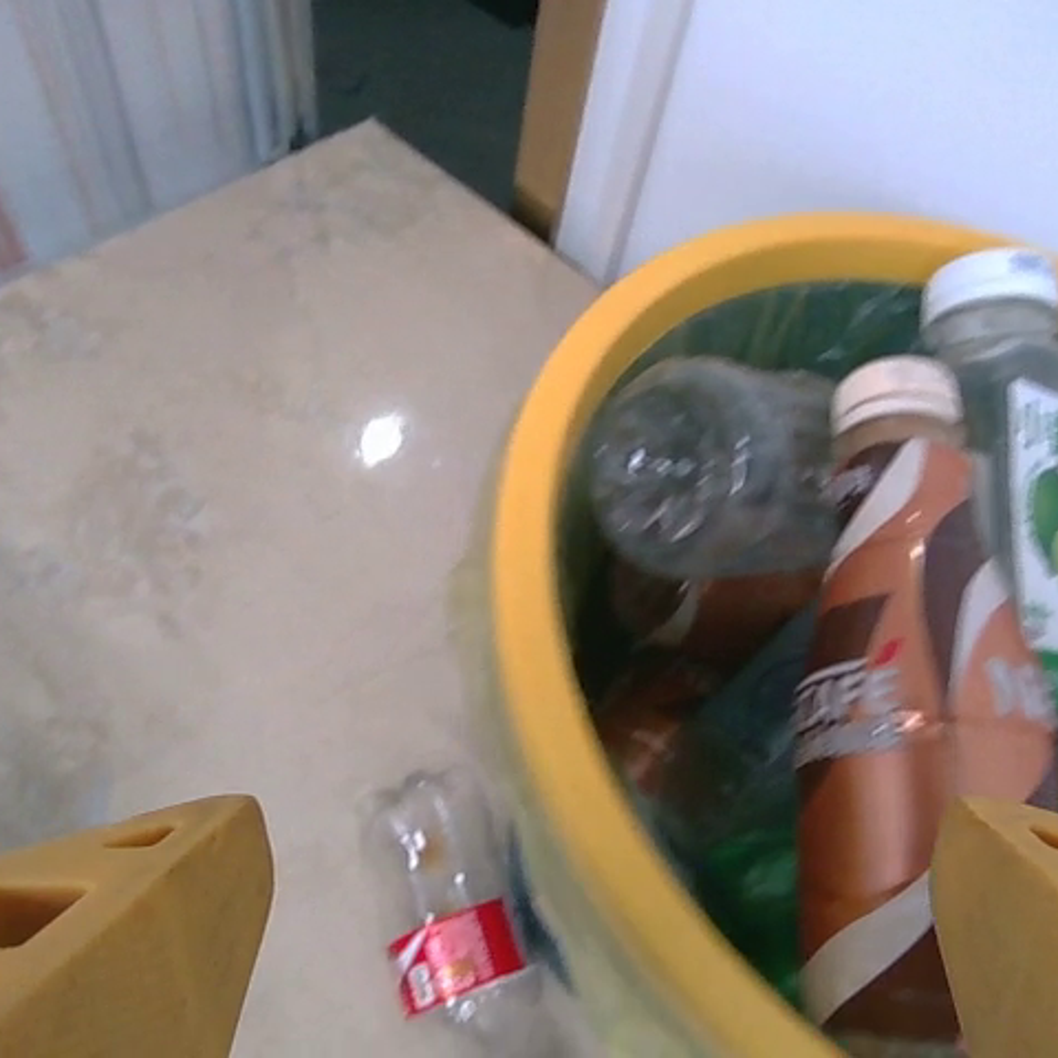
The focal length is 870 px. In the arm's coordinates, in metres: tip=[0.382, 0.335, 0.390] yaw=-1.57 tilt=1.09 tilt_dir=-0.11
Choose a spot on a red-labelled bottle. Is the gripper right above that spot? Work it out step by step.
Red-labelled bottle: at (450, 929)
Going straight down, the gripper lands at: (429, 1056)
Offset right in the picture ≈ 0.000 m
Offset up in the picture ≈ 0.043 m
Picture right, in the arm's axes = (cos(yaw), sin(yaw)) = (cos(-1.57), sin(-1.57)) = (0.001, -1.000)
Picture up, in the arm's axes = (-sin(yaw), cos(yaw)) = (1.000, 0.001)
Move = offset right × picture right + offset up × picture up = 0.000 × (0.001, -1.000) + 0.043 × (1.000, 0.001) = (0.043, 0.000) m
Goal = tip + move = (0.382, 0.335) + (0.043, 0.000) = (0.425, 0.335) m
Length of the move = √(0.043² + 0.000²) = 0.043 m
Lined up (within 0.02 m)? 0.043 ≥ 0.02, so no
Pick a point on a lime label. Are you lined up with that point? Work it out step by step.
Lime label: at (1043, 497)
Going straight down, the gripper lands at: (429, 1056)
Offset right in the picture ≈ 0.137 m
Offset up in the picture ≈ 0.117 m
Picture right, in the arm's axes = (cos(yaw), sin(yaw)) = (cos(-1.57), sin(-1.57)) = (0.001, -1.000)
Picture up, in the arm's axes = (-sin(yaw), cos(yaw)) = (1.000, 0.001)
Move = offset right × picture right + offset up × picture up = 0.137 × (0.001, -1.000) + 0.117 × (1.000, 0.001) = (0.117, -0.137) m
Goal = tip + move = (0.382, 0.335) + (0.117, -0.137) = (0.499, 0.198) m
Length of the move = √(0.117² + (-0.137)²) = 0.180 m
Lined up (within 0.02 m)? 0.180 ≥ 0.02, so no
